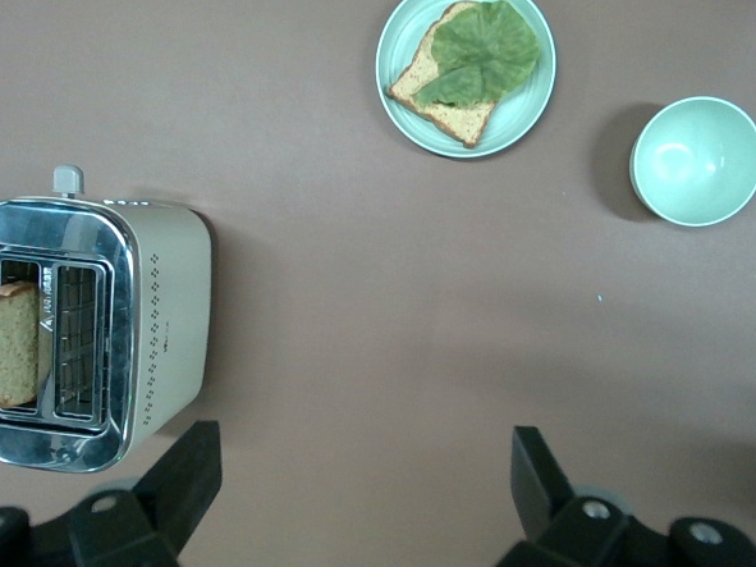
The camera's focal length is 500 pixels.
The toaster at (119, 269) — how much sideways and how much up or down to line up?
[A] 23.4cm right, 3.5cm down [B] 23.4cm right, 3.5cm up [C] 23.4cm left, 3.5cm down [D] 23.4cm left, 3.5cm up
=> [D] 23.4cm left, 3.5cm up
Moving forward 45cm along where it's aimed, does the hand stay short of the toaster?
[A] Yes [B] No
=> [B] No
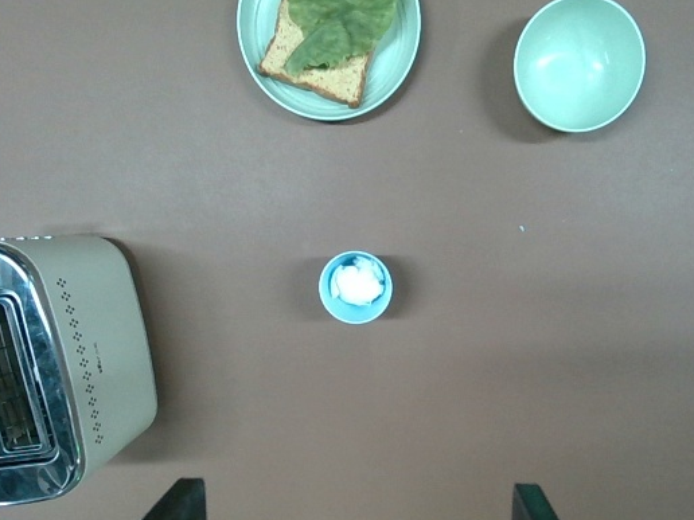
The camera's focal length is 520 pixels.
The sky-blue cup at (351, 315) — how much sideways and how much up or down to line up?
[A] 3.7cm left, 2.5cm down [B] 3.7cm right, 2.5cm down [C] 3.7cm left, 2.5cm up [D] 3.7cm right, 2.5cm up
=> [C] 3.7cm left, 2.5cm up
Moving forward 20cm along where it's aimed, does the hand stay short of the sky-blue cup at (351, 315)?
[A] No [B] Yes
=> [B] Yes
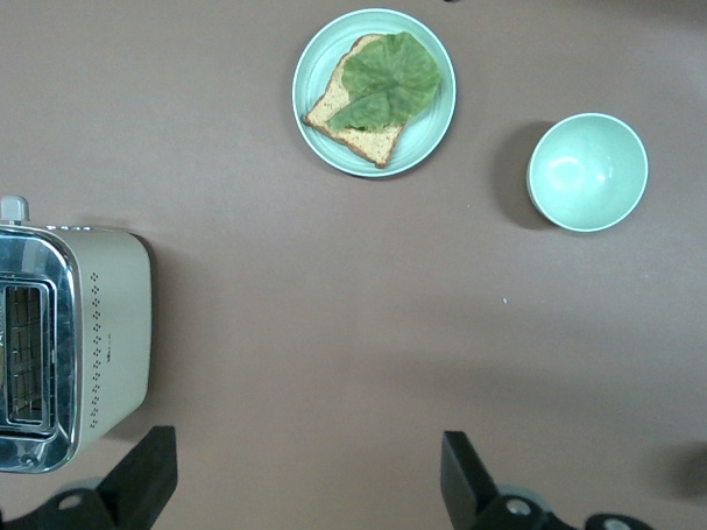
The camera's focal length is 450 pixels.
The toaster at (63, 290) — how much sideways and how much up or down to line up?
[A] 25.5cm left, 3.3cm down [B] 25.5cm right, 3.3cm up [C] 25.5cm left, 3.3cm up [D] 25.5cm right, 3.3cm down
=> [C] 25.5cm left, 3.3cm up
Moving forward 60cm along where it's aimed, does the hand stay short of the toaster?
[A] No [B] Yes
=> [A] No
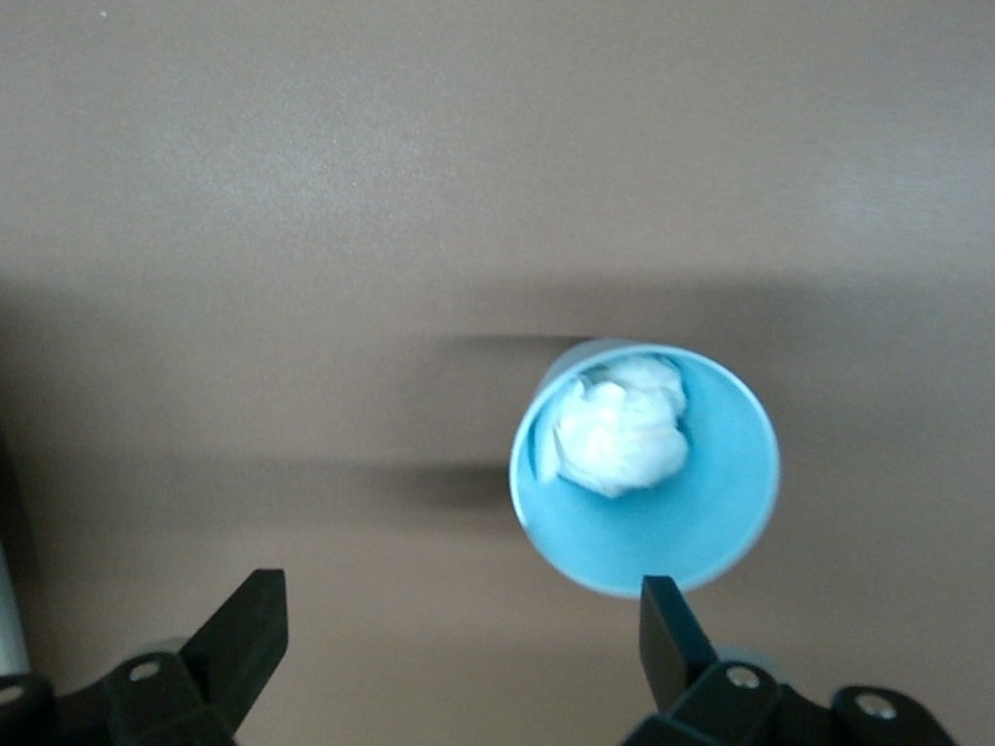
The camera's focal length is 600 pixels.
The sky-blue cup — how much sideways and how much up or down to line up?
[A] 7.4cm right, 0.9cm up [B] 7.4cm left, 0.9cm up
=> [A] 7.4cm right, 0.9cm up
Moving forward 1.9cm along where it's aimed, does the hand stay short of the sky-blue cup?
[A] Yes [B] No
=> [A] Yes
